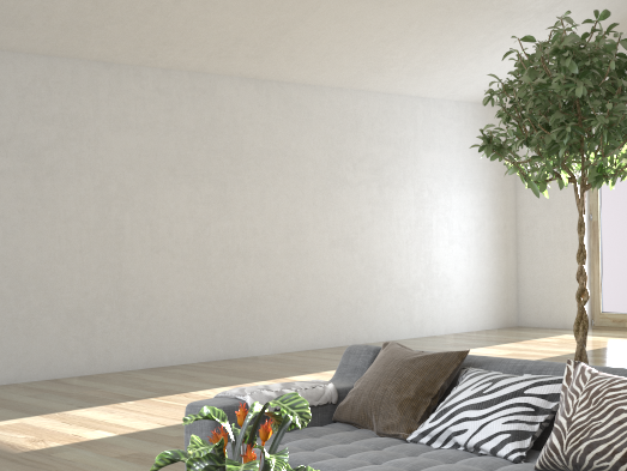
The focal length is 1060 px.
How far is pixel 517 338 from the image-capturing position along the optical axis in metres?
11.7

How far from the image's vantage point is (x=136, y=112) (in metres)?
9.87

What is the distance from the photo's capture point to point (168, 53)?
981 cm

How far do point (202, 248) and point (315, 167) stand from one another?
1654mm

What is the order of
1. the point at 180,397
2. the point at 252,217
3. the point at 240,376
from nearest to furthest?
the point at 180,397
the point at 240,376
the point at 252,217

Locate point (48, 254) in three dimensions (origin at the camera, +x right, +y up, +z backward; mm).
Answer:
(-2254, -167, -9308)

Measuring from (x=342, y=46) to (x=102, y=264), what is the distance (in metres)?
3.15

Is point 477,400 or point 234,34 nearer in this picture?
point 477,400

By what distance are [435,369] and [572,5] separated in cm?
787

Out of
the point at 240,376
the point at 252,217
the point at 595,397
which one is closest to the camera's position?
the point at 595,397

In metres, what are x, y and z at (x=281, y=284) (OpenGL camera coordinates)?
(-0.32, -0.50, -10.89)

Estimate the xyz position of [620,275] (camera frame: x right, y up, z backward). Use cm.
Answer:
(363, -47, -1235)

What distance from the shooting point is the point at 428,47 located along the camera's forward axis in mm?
11037

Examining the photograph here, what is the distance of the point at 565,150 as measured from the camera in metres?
4.04

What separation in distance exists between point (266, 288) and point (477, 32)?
11.2ft

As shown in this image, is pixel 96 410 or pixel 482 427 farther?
pixel 96 410

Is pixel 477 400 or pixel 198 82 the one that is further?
pixel 198 82

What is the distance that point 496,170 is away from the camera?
13.1m

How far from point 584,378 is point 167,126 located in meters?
7.30

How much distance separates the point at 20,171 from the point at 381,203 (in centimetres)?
416

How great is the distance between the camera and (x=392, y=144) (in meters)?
11.9

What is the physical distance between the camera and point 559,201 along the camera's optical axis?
12.8 m

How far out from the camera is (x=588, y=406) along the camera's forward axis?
3167mm
